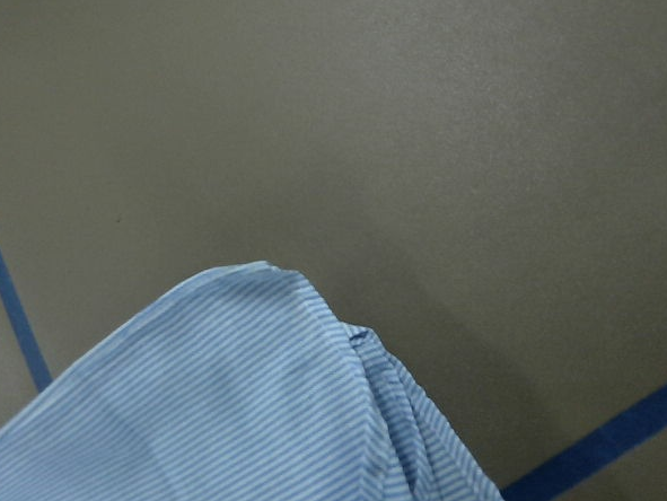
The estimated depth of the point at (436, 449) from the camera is 16.9 cm.
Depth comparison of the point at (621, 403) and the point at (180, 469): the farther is the point at (180, 469).
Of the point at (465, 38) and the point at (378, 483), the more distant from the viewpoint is the point at (465, 38).
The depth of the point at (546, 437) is 16.7 cm.
